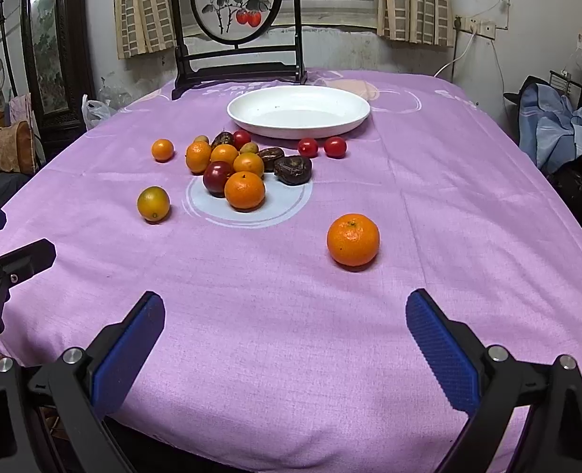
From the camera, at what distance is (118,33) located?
0.990m

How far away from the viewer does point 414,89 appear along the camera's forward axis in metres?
0.606

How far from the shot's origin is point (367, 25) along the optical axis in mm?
1007

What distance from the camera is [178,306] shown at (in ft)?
0.708

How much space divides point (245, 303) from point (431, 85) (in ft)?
2.420

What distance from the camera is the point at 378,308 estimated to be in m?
0.211

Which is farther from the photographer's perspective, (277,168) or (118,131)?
(118,131)

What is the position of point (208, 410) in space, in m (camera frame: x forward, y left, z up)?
(0.153, 0.050, -0.110)

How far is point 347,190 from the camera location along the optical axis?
1.083 feet

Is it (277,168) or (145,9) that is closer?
(277,168)

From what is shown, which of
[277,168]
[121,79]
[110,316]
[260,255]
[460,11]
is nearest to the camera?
[110,316]

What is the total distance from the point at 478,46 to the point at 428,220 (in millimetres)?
1310

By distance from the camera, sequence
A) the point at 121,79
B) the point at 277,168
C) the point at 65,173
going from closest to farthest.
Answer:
the point at 277,168 → the point at 65,173 → the point at 121,79

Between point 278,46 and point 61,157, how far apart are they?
589 millimetres

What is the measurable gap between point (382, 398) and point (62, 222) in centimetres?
41.2

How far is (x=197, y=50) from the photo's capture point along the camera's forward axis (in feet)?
3.938

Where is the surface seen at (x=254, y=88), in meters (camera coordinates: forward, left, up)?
(0.666, 0.094, 0.374)

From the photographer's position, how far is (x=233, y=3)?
0.555 m

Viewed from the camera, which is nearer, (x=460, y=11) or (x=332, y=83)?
(x=332, y=83)

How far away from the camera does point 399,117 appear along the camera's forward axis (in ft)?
1.602

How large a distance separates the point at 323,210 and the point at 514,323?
0.222 metres

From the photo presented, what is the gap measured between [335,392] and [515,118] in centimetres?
163.2

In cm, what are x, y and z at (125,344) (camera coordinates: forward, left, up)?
(7.5, 5.1, -3.5)
